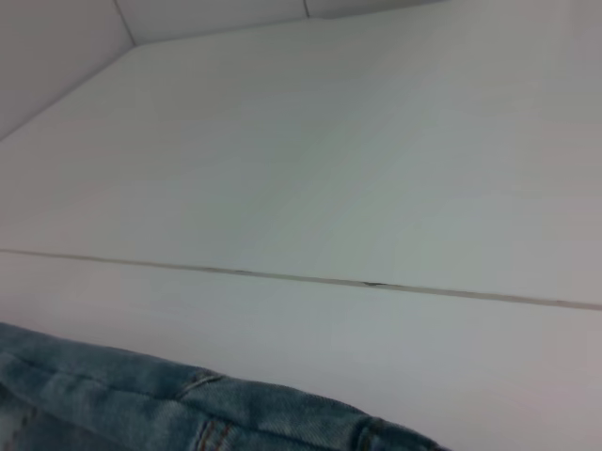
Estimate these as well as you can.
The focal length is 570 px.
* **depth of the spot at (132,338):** 16.5 in
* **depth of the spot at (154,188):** 24.5 in
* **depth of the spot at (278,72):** 32.1 in
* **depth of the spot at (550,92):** 21.0 in
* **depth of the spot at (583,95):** 20.2 in
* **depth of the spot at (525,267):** 14.2 in
